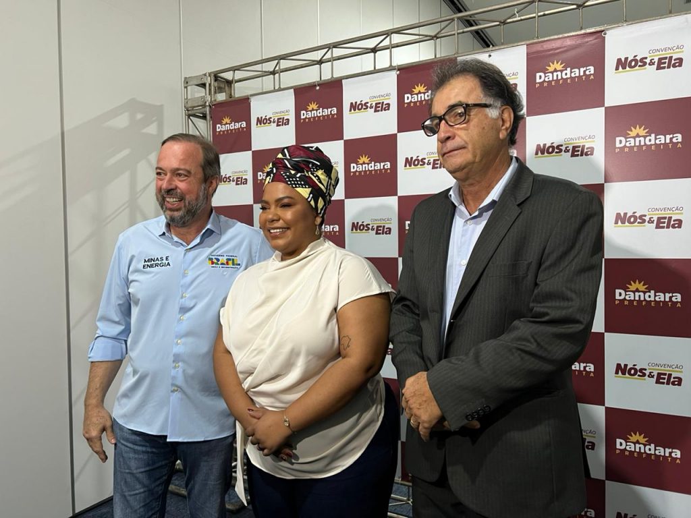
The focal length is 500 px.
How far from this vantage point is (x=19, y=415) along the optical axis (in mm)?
2293

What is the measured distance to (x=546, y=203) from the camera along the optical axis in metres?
1.10

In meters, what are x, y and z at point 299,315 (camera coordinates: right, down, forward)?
(-0.12, 0.15, 1.26)

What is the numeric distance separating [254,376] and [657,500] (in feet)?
5.86

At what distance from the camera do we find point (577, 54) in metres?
2.09

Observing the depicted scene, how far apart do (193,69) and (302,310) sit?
2520mm

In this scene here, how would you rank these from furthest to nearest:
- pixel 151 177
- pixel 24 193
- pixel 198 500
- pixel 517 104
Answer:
pixel 151 177
pixel 24 193
pixel 198 500
pixel 517 104

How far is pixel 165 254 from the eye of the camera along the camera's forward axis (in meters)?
1.59

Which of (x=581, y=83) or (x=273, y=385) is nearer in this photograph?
(x=273, y=385)

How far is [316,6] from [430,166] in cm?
249

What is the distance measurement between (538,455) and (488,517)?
0.18 meters

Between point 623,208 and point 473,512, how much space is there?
1446 millimetres

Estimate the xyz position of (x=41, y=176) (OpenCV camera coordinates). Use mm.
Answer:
(-1452, -395, 2365)

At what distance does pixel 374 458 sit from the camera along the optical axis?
50.7 inches

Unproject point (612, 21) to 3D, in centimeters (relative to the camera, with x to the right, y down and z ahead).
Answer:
(325, -290, 603)

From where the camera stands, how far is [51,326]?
95.8 inches

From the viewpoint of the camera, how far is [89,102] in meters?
2.60

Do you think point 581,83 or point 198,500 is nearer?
point 198,500

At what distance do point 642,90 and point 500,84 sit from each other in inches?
45.4

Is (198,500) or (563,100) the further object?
(563,100)

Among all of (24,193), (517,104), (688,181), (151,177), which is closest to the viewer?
(517,104)

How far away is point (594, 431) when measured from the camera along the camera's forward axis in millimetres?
2123

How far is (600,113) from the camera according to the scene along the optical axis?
6.75ft
